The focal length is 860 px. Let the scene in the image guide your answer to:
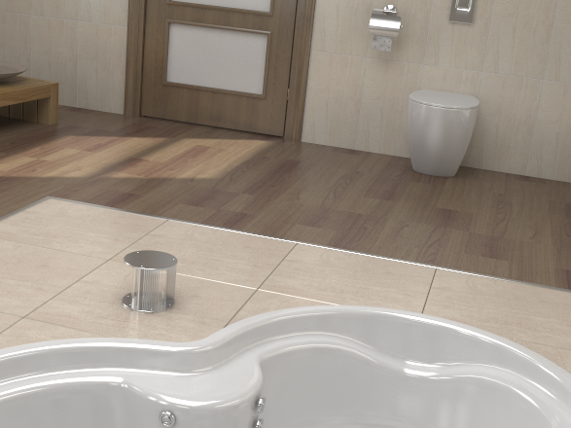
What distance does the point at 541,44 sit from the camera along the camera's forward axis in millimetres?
4322

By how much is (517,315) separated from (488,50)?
2.12 meters

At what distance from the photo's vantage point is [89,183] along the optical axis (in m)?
3.58

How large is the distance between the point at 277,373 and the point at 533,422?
2.26 ft

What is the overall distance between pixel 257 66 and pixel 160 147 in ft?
2.65

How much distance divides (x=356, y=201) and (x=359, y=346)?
127cm

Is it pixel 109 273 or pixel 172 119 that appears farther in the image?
pixel 172 119

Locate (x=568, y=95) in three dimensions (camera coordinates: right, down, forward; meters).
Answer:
(1.42, -0.59, 4.35)

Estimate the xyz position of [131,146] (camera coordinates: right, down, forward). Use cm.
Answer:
(-76, -34, 428)

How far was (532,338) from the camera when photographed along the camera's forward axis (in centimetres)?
249

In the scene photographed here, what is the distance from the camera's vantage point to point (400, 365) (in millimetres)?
2516

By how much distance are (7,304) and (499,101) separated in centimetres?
292

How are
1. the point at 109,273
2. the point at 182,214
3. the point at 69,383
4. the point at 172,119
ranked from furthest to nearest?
the point at 172,119 → the point at 182,214 → the point at 109,273 → the point at 69,383

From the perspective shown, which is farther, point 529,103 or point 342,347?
point 529,103

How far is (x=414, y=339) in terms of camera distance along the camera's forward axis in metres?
2.52

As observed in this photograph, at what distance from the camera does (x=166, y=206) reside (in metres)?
3.37

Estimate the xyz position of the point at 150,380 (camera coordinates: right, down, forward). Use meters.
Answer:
(-0.33, 0.41, 2.13)

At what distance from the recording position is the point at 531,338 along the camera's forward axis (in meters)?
2.48

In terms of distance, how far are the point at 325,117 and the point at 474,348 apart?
2.46 meters

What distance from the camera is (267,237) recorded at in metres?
3.12

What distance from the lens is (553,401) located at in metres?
2.23

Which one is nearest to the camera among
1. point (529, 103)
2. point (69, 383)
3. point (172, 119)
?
point (69, 383)
